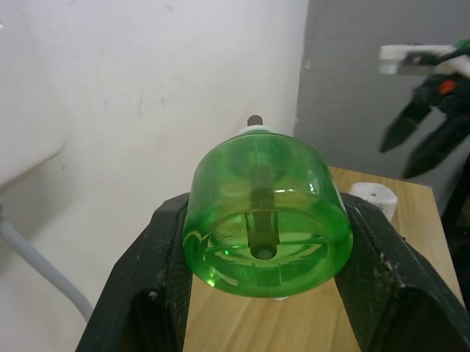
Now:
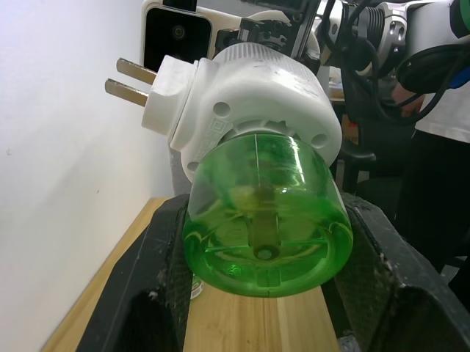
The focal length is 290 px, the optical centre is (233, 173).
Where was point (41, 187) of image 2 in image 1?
[197, 120]
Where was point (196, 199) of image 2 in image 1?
on the gripper
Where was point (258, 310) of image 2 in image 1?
hidden
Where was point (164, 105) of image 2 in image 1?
moved
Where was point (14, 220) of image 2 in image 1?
[176, 144]
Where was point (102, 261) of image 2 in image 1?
hidden
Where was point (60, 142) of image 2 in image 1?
[217, 83]
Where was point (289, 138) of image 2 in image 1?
moved
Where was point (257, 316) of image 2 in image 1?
hidden
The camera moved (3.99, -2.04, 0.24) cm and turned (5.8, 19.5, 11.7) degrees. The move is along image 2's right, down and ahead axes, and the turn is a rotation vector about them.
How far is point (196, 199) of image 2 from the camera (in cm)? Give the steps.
Same point in image 1: it moves with the camera, so can't triangulate
Depth by eye: about 7.2 cm
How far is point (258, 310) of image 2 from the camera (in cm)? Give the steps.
Same point in image 1: hidden, so can't triangulate
Depth by eye: about 29.2 cm
